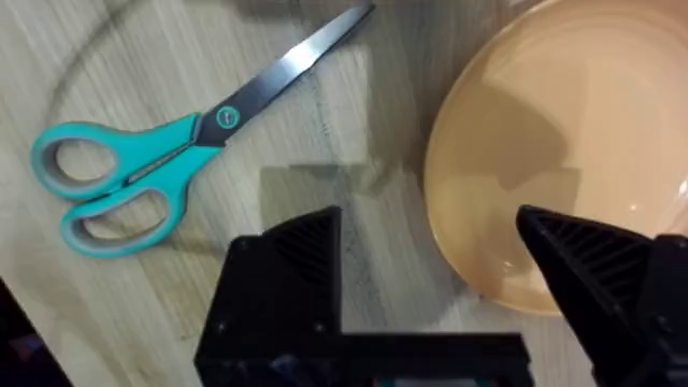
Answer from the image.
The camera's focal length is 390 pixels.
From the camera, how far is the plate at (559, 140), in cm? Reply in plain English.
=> Measured from the camera, the plate at (559, 140) is 22.8 centimeters away.
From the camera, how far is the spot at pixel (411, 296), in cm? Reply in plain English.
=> Measured from the camera, the spot at pixel (411, 296) is 25.5 centimeters away.
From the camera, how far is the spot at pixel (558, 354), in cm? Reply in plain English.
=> Measured from the camera, the spot at pixel (558, 354) is 26.9 centimeters away.
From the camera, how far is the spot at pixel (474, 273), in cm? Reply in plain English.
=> Measured from the camera, the spot at pixel (474, 273) is 24.0 centimeters away.
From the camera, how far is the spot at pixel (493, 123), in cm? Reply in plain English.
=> Measured from the camera, the spot at pixel (493, 123) is 22.5 centimeters away.
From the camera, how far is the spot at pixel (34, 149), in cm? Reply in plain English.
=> Measured from the camera, the spot at pixel (34, 149) is 21.0 centimeters away.
